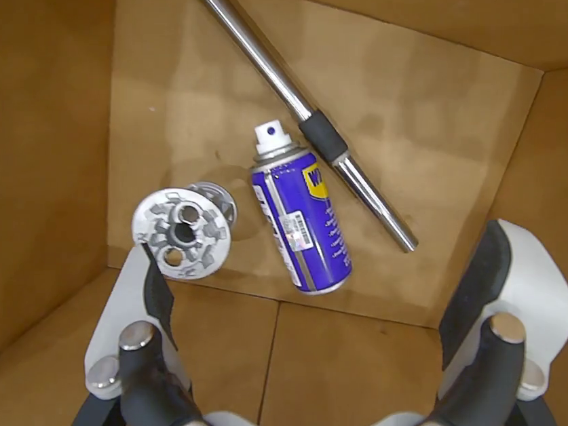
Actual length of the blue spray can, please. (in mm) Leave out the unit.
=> 122
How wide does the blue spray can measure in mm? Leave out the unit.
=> 43
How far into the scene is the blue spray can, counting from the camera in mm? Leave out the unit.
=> 208
